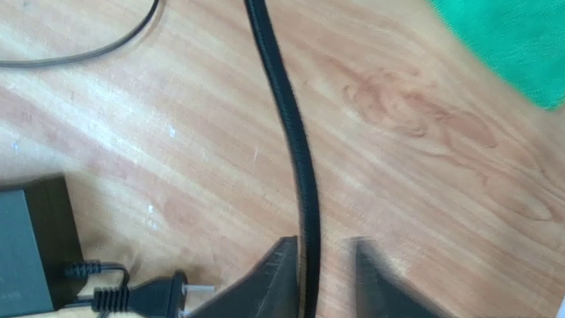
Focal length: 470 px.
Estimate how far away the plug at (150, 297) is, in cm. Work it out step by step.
Physical span ≈ 4.2 cm
Opposite edges: (93, 297), (185, 297)
Apparent span = 185 - 93 = 92 px
Distance = focal length · physical span / apparent span = 470 · 4.2 / 92 = 21.5 cm
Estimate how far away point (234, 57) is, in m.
0.226
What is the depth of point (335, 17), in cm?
22.7
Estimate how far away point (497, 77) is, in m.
0.238
